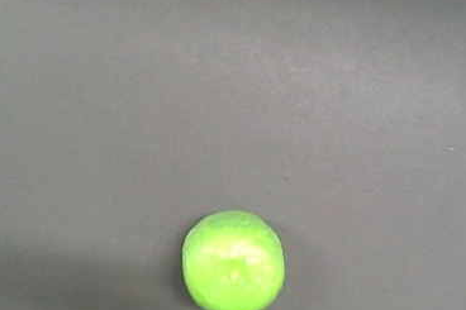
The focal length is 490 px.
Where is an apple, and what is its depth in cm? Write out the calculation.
Pixel: (234, 265)
Endpoints: (183, 271), (283, 257)
Span in the image = √((283 - 183)² + (271 - 257)²) = 101 px
Actual span ≈ 6.8 cm
Depth = focal length · actual span / span in the image = 490 · 6.8 / 101 = 33.0 cm
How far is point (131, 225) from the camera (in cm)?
38.2
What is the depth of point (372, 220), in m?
0.389
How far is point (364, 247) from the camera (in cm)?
39.0
